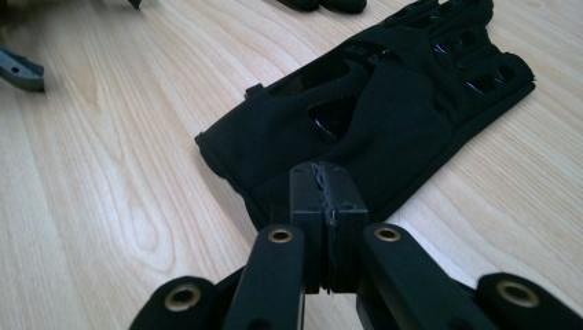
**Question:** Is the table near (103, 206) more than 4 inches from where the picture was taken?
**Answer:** Yes

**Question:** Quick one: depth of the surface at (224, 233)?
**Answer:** Roughly 5.4 inches

